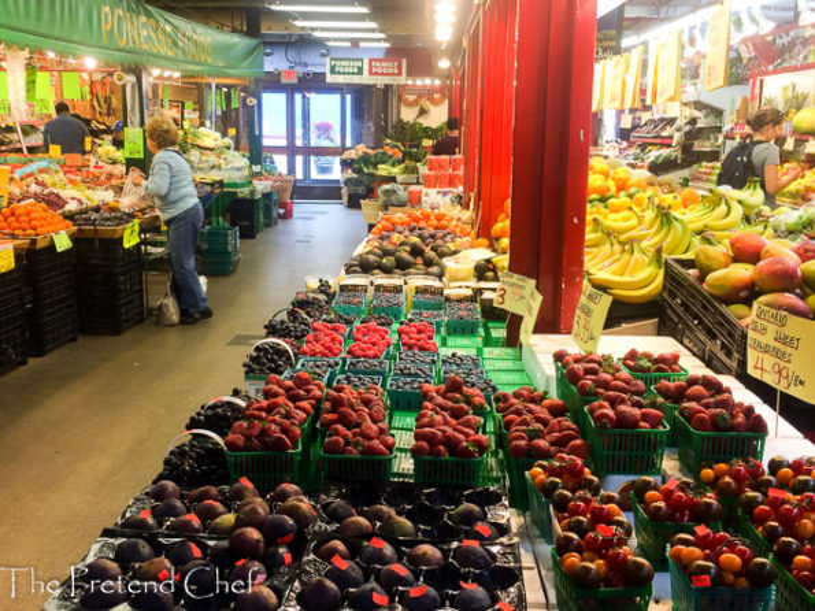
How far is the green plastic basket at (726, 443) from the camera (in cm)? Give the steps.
Edge pixels: (677, 441), (762, 459)
True size ≈ 23.8 cm
Size in the image = √((762 - 677)² + (459 - 441)²) = 87 px
Focal length ≈ 800 px
Depth = focal length · true size / size in the image = 800 · 23.8 / 87 = 218.9 cm
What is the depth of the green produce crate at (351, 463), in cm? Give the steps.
Edge pixels: (319, 463), (392, 469)
True size ≈ 21.3 cm
Size in the image = √((392 - 319)² + (469 - 463)²) = 73 px
Depth = focal length · true size / size in the image = 800 · 21.3 / 73 = 233.4 cm
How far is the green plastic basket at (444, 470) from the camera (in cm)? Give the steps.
Edge pixels: (413, 469), (483, 471)
True size ≈ 20.4 cm
Size in the image = √((483 - 413)² + (471 - 469)²) = 70 px
Depth = focal length · true size / size in the image = 800 · 20.4 / 70 = 233.1 cm
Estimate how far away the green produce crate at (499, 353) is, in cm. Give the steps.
Edge pixels: (482, 353), (520, 354)
True size ≈ 17.7 cm
Size in the image = √((520 - 482)² + (354 - 353)²) = 38 px
Depth = focal length · true size / size in the image = 800 · 17.7 / 38 = 372.6 cm
